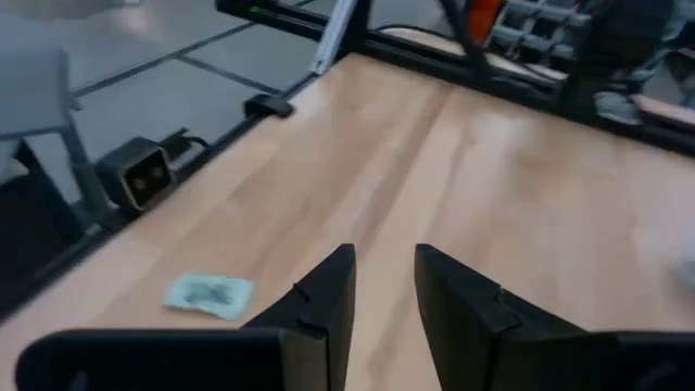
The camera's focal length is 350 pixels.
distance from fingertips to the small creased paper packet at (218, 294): 18.2 centimetres.
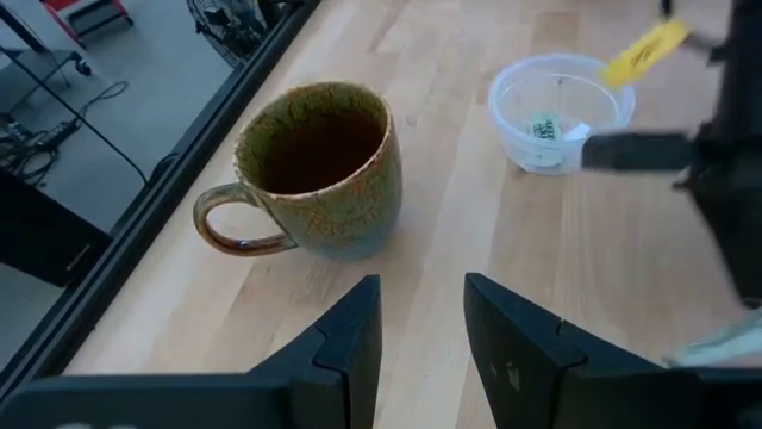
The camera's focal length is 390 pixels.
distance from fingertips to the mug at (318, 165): 20.5 centimetres.
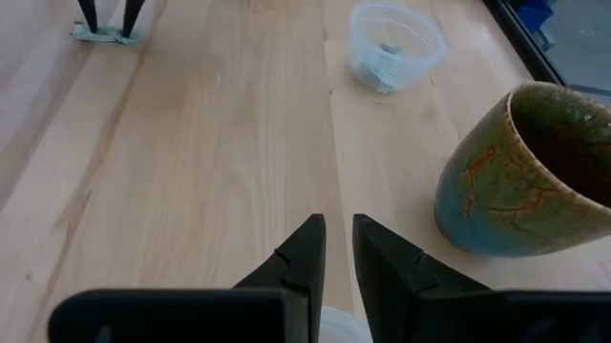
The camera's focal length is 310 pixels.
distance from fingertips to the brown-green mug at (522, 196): 12.7 centimetres.
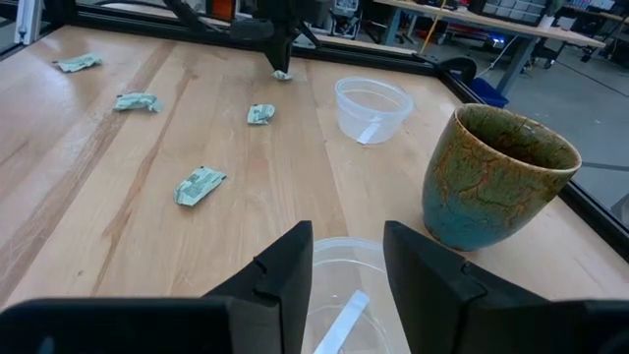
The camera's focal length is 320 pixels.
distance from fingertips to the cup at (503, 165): 16.9 centimetres.
